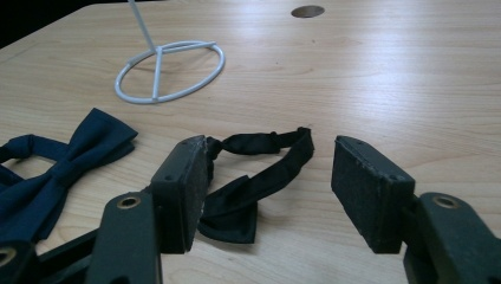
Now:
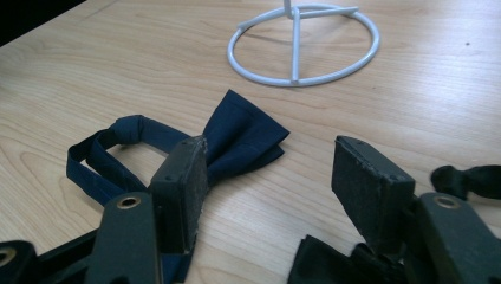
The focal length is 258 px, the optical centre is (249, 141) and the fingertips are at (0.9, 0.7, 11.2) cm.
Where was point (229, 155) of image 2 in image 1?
[89, 152]
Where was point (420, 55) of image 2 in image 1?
[246, 72]
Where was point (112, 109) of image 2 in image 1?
[14, 134]
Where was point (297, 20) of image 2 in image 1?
[159, 55]
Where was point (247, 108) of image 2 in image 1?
[106, 119]
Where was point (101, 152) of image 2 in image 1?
out of view
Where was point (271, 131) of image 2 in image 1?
[123, 133]
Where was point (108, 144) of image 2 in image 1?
[3, 159]
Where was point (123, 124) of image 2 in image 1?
[15, 143]
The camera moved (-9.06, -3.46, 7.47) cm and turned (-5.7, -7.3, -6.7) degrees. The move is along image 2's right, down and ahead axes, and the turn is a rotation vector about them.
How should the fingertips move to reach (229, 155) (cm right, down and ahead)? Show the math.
Same point in image 1: (89, 152)
Lens distortion: small
Without the rotation = (89, 152) rotated by (5.7, 7.3, 6.7) degrees = (132, 111)
Shift in x = 132 - 229 = -97 px
Pixels from centre = 132 - 249 = -117 px
Depth = (focal length * move right - pixels from centre * move ahead) / shift = (258 * (-9.06) - (-117) * 7.47) / (-97) = (-2337.48 - (-873.99)) / (-97) = -1463.49 / (-97) = 15.1 cm
Right of the camera = (x - centre x) * depth / focal length = (229 - 249) * 15.1 / 258 = -1.2 cm
Down from the camera = (y - centre y) * depth / focal length = (155 - 141) * 15.1 / 258 = 0.8 cm
From the fingertips = (right, down, depth) - fingertips = (-1.2, 0.8, 15.1) - (0.9, 0.7, 11.2) = (-2.1, 0.1, 3.9) cm
Between the fingers? no
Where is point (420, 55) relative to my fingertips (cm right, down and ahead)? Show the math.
Same point in image 1: (246, 72)
Lens distortion: small
Without the rotation = (246, 72) rotated by (5.7, 7.3, 6.7) degrees = (289, 45)
Shift in x = 289 - 420 = -131 px
Pixels from centre = 289 - 249 = 40 px
Depth = (focal length * move right - pixels from centre * move ahead) / shift = (258 * (-9.06) - 40 * 7.47) / (-131) = (-2337.48 - 298.8) / (-131) = -2636.28 / (-131) = 20.1 cm
Right of the camera: about 13.4 cm
Down from the camera: about -6.9 cm
From the fingertips = (right, down, depth) - fingertips = (13.4, -6.9, 20.1) - (0.9, 0.7, 11.2) = (12.5, -7.6, 8.9) cm
Between the fingers? no
